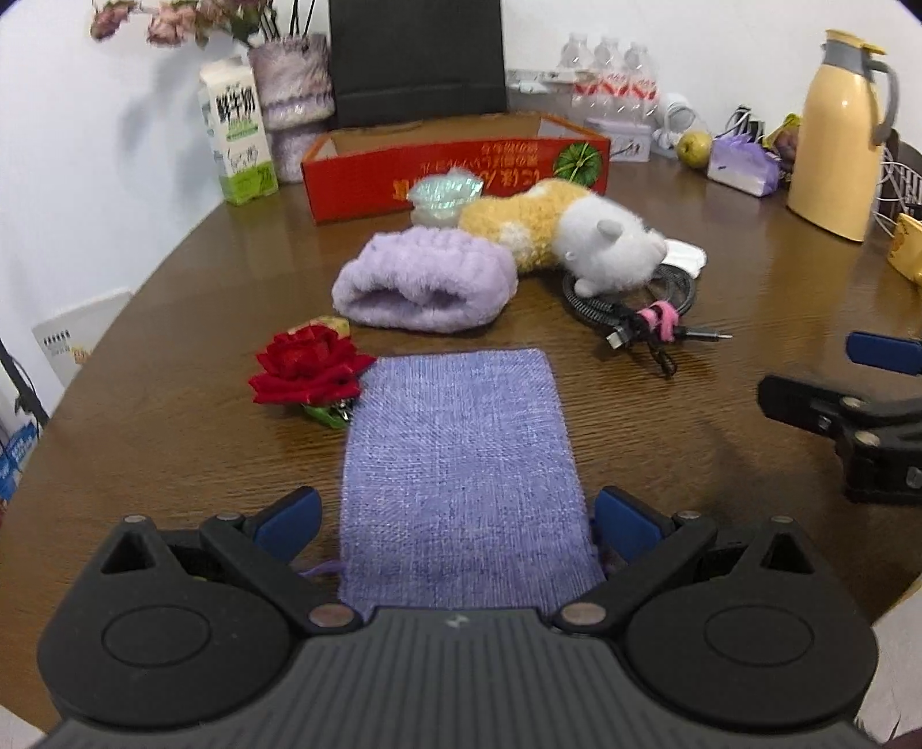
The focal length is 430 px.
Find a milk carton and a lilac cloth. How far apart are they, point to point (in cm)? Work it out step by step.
Milk carton: at (229, 99), depth: about 44.5 cm
Lilac cloth: at (465, 505), depth: about 16.0 cm
Gap across the image: about 55.5 cm
Depth gap = 44.5 - 16.0 = 28.5 cm
Distance = sqrt(gap across the image^2 + depth gap^2) = sqrt(55.5^2 + 28.5^2) = 62.4 cm
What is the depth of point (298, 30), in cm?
43.1
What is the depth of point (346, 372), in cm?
19.2
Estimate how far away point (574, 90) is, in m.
0.59
